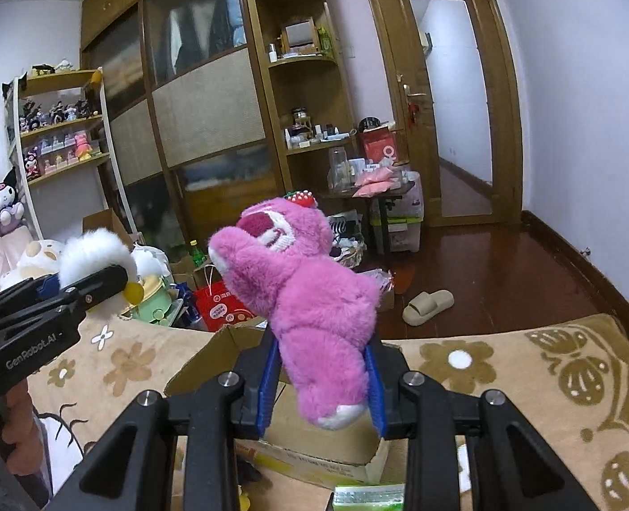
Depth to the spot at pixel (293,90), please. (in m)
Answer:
about 1.278 metres
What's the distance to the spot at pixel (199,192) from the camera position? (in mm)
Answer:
about 1489 millimetres
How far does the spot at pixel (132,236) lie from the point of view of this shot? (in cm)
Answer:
about 134.8 centimetres
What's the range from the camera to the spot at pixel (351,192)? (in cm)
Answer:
about 111.7 centimetres
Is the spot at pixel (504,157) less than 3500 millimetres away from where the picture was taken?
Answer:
yes
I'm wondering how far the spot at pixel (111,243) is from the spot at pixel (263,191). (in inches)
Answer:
about 51.4 inches
